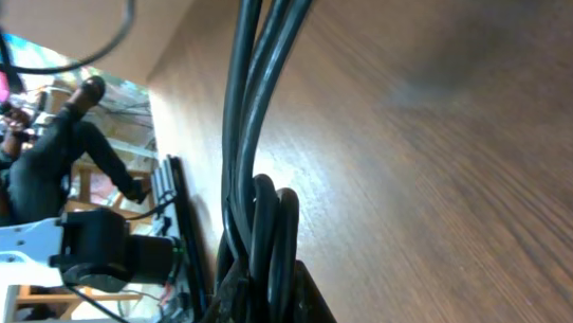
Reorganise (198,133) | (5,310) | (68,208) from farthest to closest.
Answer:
(68,208) > (5,310) > (198,133)

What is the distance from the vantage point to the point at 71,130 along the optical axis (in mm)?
1546

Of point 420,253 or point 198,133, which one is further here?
point 198,133

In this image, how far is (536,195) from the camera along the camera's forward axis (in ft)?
0.762

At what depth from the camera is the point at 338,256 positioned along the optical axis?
1.074 ft

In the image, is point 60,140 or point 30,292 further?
point 30,292

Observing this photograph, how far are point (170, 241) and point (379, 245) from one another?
30.4cm

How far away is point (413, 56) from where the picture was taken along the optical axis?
1.079ft

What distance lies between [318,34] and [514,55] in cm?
23.3

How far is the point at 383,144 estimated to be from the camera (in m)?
0.326

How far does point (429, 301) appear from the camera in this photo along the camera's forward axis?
262 millimetres

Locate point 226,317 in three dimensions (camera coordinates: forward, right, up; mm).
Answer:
(64, -11, -29)

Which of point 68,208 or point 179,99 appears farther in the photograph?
point 68,208

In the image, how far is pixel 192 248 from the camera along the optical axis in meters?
0.497

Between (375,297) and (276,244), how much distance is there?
0.238 metres

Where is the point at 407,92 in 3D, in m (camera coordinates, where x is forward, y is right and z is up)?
(0.323, 0.113, 0.065)

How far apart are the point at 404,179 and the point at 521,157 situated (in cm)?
8.8

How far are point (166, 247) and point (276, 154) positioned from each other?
20.0 cm

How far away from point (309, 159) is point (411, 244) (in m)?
0.149

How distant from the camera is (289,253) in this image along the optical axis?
0.281 feet

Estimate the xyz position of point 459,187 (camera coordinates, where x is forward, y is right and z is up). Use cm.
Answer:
(26.9, 13.4, -2.0)

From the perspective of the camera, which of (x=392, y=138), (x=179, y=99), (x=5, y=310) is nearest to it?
(x=392, y=138)

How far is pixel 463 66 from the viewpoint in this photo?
0.292m
